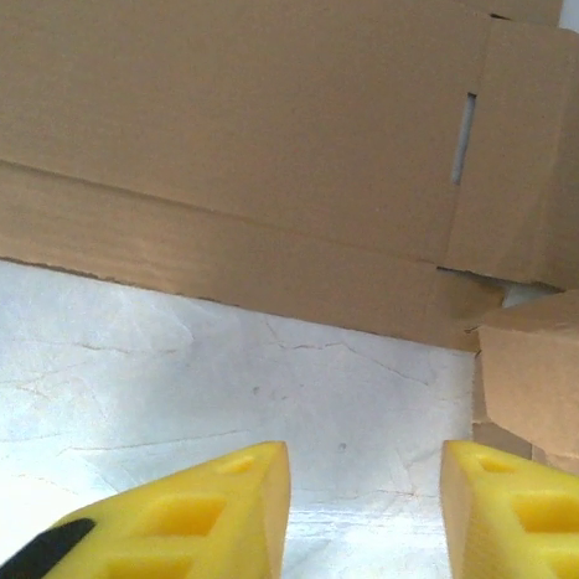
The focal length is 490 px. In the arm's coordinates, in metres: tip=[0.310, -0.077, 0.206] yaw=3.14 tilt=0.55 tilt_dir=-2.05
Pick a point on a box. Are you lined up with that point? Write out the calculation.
Box: at (334, 154)
Spot straight below the gripper: (272, 356)
Offset right in the image: about 0.035 m
Offset up in the image: about 0.115 m
Image right, in the arm's axes = (cos(yaw), sin(yaw)) = (cos(3.14), sin(3.14)) = (-1.000, 0.002)
Image up, in the arm's axes = (-sin(yaw), cos(yaw)) = (-0.002, -1.000)
Move = offset right * image right + offset up * image up = 0.035 * (-1.000, 0.002) + 0.115 * (-0.002, -1.000) = (-0.035, -0.115) m
Target = tip + move = (0.310, -0.077) + (-0.035, -0.115) = (0.275, -0.192) m
Length of the move = sqrt((-0.035)^2 + (-0.115)^2) = 0.120 m
Lined up (within 0.02 m)? 0.120 >= 0.02, so no
